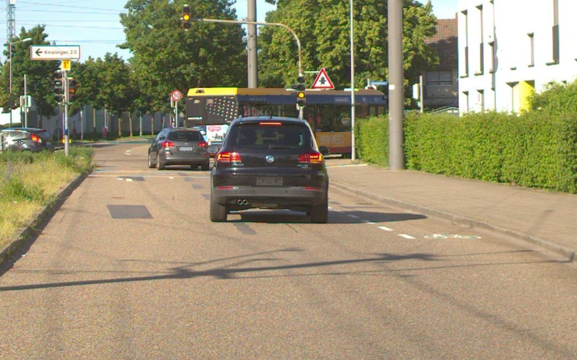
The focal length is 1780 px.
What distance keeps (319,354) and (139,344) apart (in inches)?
49.8

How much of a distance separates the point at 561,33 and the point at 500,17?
26.9 ft

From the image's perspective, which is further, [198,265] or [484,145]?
[484,145]

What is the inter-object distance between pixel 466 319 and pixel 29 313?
11.3ft

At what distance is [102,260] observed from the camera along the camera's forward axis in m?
19.2

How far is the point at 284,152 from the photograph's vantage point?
26632mm

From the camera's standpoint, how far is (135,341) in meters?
12.3

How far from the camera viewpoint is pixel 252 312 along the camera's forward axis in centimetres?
1434

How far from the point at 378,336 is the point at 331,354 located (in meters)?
1.15

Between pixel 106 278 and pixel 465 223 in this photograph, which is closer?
pixel 106 278

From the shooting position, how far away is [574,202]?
3104cm

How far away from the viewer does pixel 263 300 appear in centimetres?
1530

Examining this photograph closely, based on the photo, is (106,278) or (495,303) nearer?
(495,303)

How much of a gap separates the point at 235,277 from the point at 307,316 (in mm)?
3411

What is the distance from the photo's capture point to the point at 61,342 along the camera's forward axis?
1213 centimetres

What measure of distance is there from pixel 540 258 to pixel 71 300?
7496 mm

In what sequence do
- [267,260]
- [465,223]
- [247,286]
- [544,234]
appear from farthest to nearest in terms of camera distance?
[465,223] → [544,234] → [267,260] → [247,286]

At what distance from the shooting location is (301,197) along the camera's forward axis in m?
26.8

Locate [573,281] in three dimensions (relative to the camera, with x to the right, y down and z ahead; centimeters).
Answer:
(284, 101, 1786)

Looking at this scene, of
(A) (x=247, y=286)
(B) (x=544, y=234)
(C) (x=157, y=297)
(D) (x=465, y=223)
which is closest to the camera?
(C) (x=157, y=297)

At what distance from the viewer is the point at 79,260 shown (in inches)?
755

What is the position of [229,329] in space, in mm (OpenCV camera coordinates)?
(-432, 1095, 13088)

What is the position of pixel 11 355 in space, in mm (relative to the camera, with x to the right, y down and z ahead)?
(-1790, 1127, 11436)
